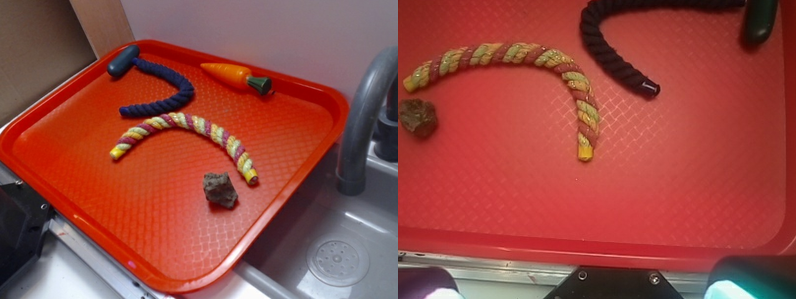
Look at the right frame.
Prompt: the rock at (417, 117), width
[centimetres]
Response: 3.7

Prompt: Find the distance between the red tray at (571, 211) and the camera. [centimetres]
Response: 28.7

